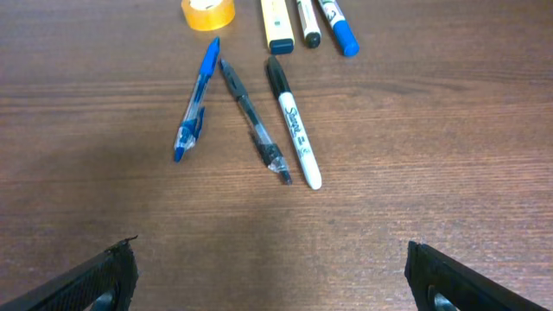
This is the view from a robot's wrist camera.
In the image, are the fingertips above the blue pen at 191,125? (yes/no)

No.

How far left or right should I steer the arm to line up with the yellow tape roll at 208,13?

Left: 6.9cm.

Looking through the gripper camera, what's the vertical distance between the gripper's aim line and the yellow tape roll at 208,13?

Up: 8.4cm.

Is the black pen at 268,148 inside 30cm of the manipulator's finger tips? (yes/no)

Yes.

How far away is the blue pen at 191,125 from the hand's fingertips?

15.7cm.

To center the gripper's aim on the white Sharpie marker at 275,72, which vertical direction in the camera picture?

Up.

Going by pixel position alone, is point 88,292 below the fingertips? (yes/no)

Yes.

